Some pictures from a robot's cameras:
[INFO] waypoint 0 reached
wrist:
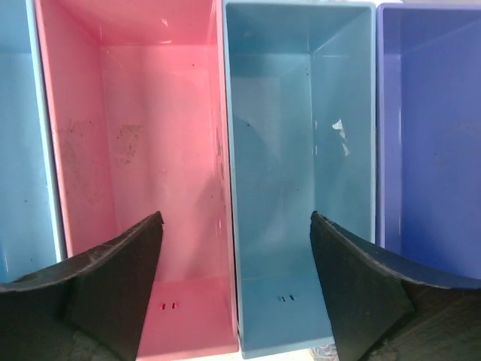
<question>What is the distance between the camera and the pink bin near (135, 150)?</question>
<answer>0.197 meters</answer>
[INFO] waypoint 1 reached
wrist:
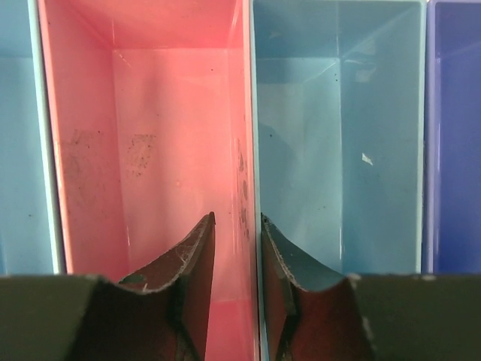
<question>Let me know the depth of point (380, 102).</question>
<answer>0.179 meters</answer>
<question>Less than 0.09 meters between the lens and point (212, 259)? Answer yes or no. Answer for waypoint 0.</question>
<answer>no</answer>
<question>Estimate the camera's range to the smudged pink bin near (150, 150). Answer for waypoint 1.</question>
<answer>0.190 meters</answer>
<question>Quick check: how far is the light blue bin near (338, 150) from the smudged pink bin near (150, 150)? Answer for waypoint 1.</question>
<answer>0.131 meters</answer>
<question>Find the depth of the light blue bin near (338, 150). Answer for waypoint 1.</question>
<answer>0.212 meters</answer>
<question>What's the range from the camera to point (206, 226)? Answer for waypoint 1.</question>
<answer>0.125 meters</answer>
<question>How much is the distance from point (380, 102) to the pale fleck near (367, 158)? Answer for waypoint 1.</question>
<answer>0.036 meters</answer>
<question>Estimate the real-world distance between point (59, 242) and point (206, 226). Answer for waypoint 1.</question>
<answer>0.062 meters</answer>
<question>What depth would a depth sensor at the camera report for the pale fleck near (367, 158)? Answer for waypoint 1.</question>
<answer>0.193 meters</answer>
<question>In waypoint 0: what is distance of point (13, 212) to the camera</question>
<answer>0.185 meters</answer>
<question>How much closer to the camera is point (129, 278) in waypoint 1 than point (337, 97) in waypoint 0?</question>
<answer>0.105 meters</answer>
